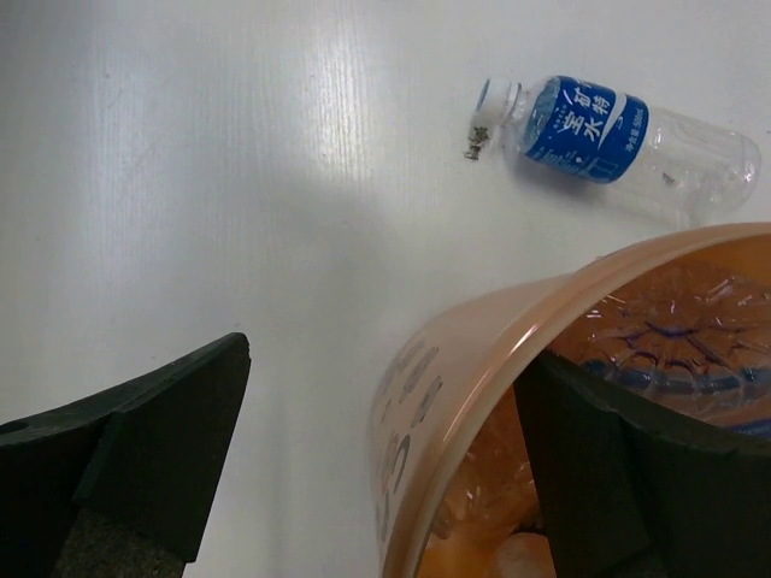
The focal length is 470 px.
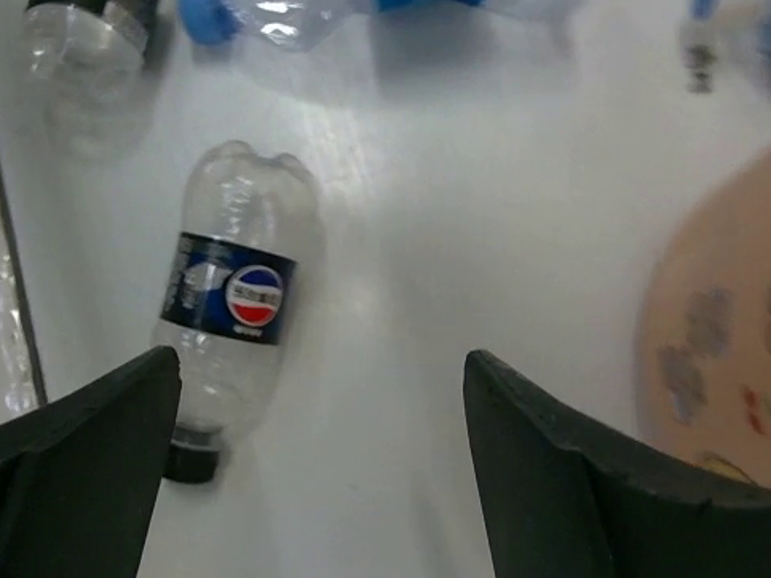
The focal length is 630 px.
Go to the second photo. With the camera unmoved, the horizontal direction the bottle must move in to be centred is right.
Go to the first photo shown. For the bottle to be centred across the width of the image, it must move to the left.
